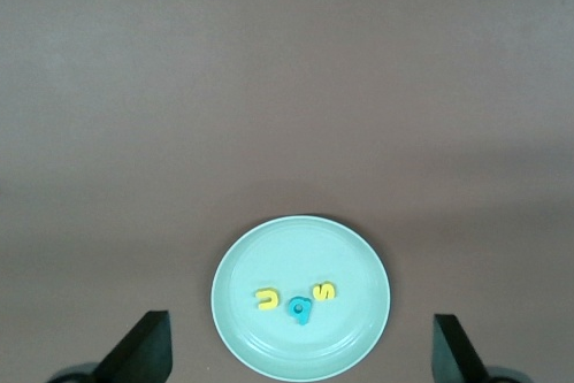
Q: What's the left-right and up-down distance between where the gripper is pointing and the green plate at (252,343)? No need to be exact.
A: Left 8 centimetres / down 19 centimetres
